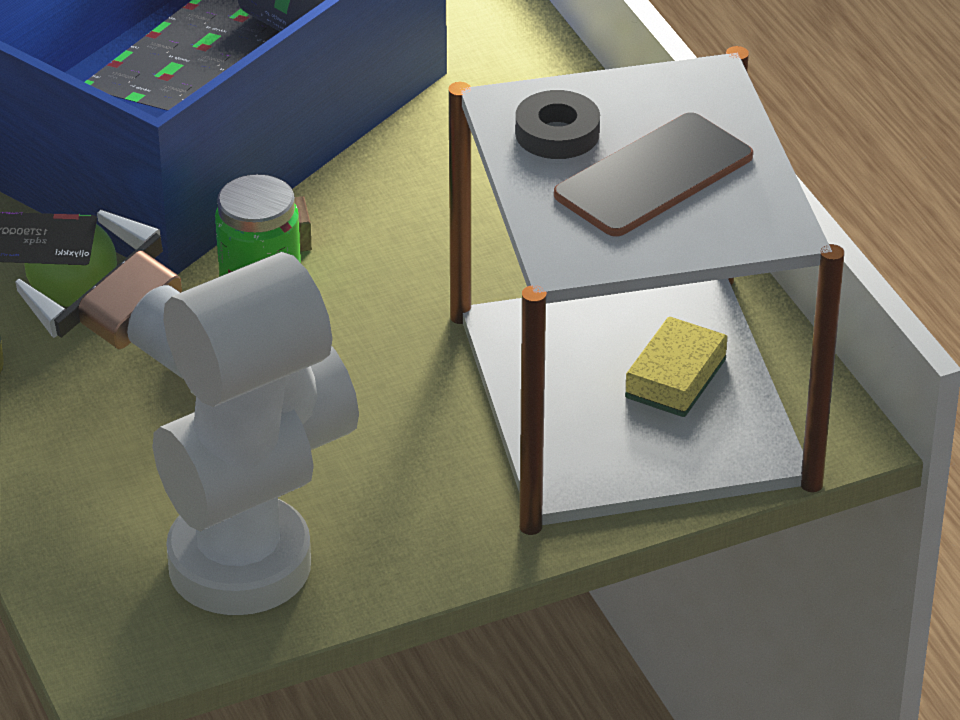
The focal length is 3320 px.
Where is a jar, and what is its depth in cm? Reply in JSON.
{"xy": [255, 222], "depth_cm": 287.2}
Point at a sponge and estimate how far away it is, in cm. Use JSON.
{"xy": [676, 366], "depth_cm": 281.5}
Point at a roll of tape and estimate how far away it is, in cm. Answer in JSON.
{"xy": [557, 111], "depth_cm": 272.3}
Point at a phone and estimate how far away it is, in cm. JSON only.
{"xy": [653, 174], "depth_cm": 266.3}
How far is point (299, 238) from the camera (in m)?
2.93
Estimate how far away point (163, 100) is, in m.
3.08
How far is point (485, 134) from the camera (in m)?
2.72
